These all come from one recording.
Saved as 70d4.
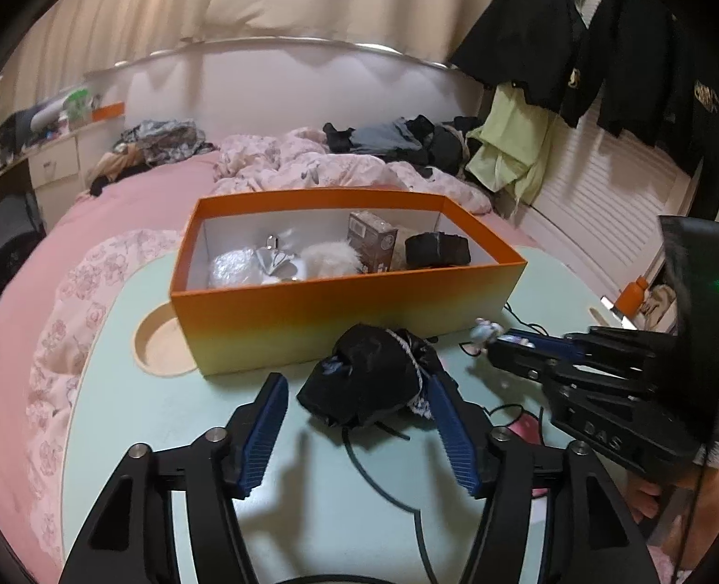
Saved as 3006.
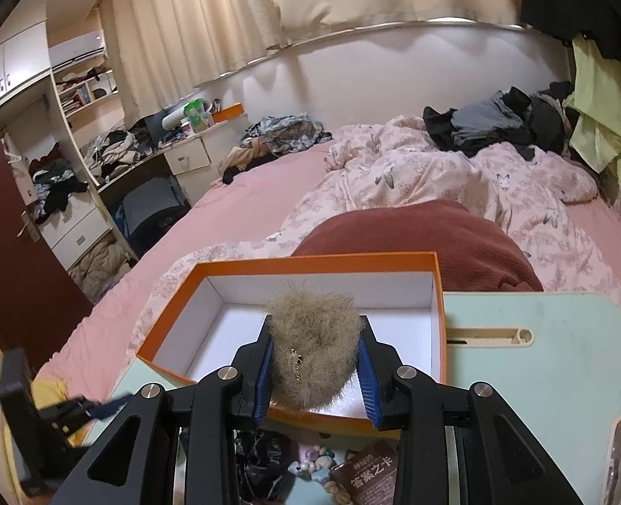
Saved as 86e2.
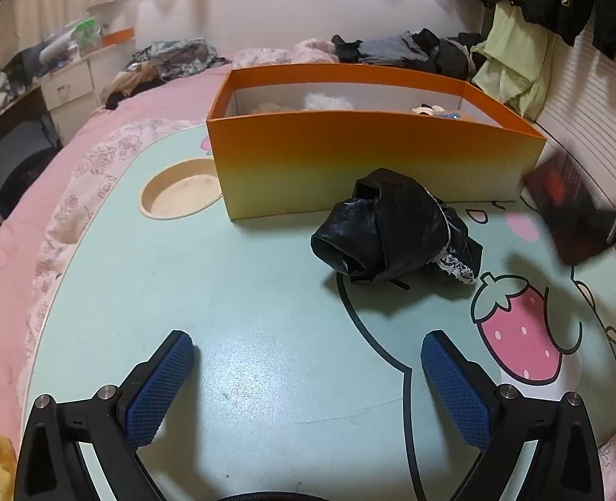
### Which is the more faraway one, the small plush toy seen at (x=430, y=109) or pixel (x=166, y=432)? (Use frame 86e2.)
The small plush toy seen at (x=430, y=109).

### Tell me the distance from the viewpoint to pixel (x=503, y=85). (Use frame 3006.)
74.0cm.

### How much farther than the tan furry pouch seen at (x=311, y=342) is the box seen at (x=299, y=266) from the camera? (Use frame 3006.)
12.8cm.

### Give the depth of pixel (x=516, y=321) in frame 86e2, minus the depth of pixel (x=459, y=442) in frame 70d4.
3.9cm.

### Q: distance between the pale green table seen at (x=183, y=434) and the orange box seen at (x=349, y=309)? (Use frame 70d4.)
11.9cm.

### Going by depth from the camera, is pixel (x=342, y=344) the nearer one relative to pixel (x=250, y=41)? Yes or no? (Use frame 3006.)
Yes.

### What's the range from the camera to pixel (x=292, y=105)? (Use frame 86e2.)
22.1cm.

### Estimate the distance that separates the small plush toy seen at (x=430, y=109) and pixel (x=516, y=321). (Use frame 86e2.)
20.6cm.

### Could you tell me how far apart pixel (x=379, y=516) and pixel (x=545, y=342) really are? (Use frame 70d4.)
13.7cm.

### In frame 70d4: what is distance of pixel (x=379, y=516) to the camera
10.7cm.

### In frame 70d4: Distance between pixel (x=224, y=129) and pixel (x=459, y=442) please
146.2cm.

